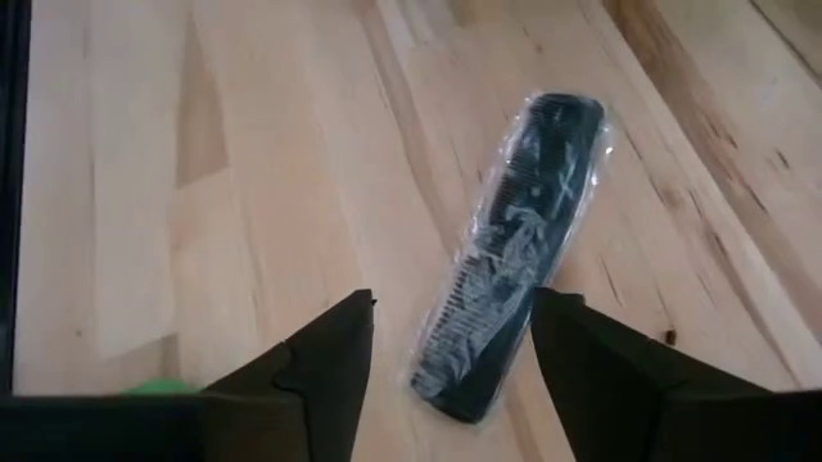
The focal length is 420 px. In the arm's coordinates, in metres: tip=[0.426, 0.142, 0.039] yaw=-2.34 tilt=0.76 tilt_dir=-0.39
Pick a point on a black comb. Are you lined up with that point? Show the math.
Black comb: at (509, 261)
Going straight down, the gripper lands at: (486, 321)
Gap right in the image ~ 0.009 m
Gap up in the image ~ 0.020 m
Image right, in the arm's axes = (cos(yaw), sin(yaw)) = (cos(-2.34), sin(-2.34)) = (-0.696, -0.718)
Image up, in the arm's axes = (-sin(yaw), cos(yaw)) = (0.718, -0.696)
Move = gap right * image right + gap up * image up = 0.009 * (-0.696, -0.718) + 0.020 * (0.718, -0.696) = (0.008, -0.020) m
Target = tip + move = (0.426, 0.142) + (0.008, -0.020) = (0.434, 0.122) m
Distance to move = sqrt(0.008**2 + (-0.020)**2) = 0.022 m
Lined up (within 0.02 m)? 0.022 >= 0.02, so no
